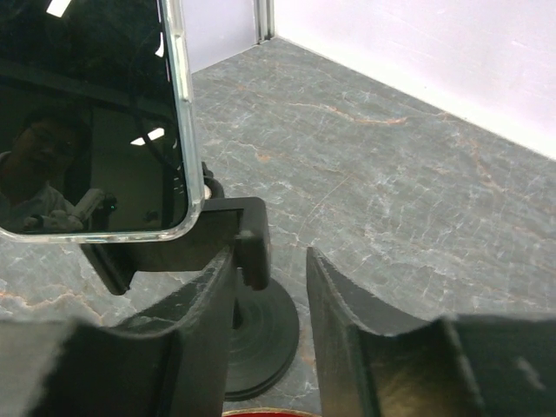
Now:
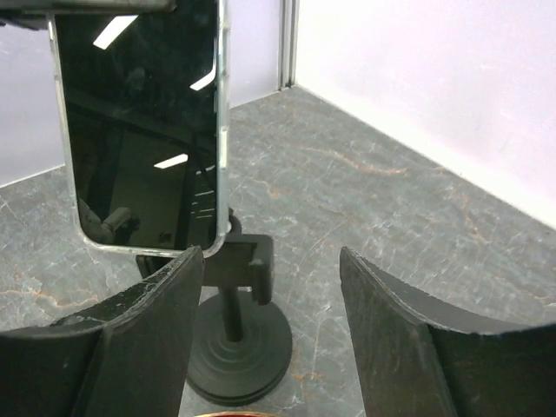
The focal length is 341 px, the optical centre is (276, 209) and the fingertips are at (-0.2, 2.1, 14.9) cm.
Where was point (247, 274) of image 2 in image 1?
[235, 249]
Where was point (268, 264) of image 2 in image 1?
[261, 236]
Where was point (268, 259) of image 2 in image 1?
[261, 230]
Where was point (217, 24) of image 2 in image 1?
out of view
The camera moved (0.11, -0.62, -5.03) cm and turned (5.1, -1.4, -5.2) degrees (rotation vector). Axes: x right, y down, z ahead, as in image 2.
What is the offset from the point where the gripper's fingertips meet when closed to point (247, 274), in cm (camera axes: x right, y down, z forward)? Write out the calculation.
Same point in image 1: (235, 249)
Lens distortion: small
With the camera's turn undone = (235, 249) rotated by (-5.1, 1.4, 5.2) degrees = (238, 276)
Parallax in x = 238 - 247 = -9 px, too small to triangulate
Depth by eye ≈ 20.7 cm
Right of the camera = (x - centre x) × depth / focal length = (247 - 276) × 20.7 / 341 = -1.8 cm
Down from the camera = (y - centre y) × depth / focal length = (274 - 209) × 20.7 / 341 = 3.9 cm
From the fingertips = (right, down, depth) - fingertips = (-1.8, 3.9, 20.7) - (-0.2, 2.1, 14.9) = (-1.6, 1.8, 5.8) cm
Between the fingers? no
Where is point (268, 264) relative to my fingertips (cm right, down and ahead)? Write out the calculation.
Same point in image 1: (261, 236)
Lens distortion: small
With the camera's turn undone = (261, 236) rotated by (-5.1, 1.4, 5.2) degrees = (265, 266)
Parallax in x = 265 - 268 = -3 px, too small to triangulate
Depth by eye ≈ 18.5 cm
Right of the camera = (x - centre x) × depth / focal length = (268 - 276) × 18.5 / 341 = -0.4 cm
Down from the camera = (y - centre y) × depth / focal length = (264 - 209) × 18.5 / 341 = 3.0 cm
From the fingertips = (right, down, depth) - fingertips = (-0.4, 3.0, 18.5) - (-0.2, 2.1, 14.9) = (-0.2, 0.9, 3.6) cm
Between the fingers? no
